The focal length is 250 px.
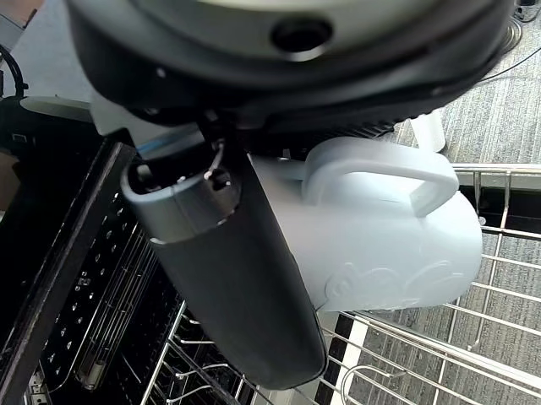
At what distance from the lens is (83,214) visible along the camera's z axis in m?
0.156

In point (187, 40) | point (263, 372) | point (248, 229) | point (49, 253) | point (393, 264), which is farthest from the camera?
point (49, 253)

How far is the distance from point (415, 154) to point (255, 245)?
0.218 ft

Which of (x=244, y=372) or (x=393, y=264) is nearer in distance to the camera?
(x=244, y=372)

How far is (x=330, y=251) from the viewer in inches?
3.94

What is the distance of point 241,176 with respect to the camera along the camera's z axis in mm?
61

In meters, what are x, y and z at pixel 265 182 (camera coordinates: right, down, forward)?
(-0.002, -0.010, 0.094)

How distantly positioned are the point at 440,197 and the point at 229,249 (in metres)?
0.086

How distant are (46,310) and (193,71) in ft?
0.593

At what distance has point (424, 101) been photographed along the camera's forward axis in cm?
5.3

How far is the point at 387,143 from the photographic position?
0.090 metres

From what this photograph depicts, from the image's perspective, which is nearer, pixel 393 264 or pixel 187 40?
pixel 187 40

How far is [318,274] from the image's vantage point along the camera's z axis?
101 millimetres

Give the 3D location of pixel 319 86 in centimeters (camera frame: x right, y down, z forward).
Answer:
(0.9, -2.3, 4.8)

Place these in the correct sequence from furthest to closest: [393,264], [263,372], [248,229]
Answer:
[393,264] → [263,372] → [248,229]

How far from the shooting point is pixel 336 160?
0.268ft

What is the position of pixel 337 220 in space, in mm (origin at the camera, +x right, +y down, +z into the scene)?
(26, 4, 98)

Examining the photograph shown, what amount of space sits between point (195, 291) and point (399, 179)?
0.290ft

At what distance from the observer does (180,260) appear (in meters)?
0.064

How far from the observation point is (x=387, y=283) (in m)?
0.112

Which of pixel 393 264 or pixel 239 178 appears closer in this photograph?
pixel 239 178

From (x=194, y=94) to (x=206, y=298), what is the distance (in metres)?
0.051

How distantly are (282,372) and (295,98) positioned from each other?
8.5cm
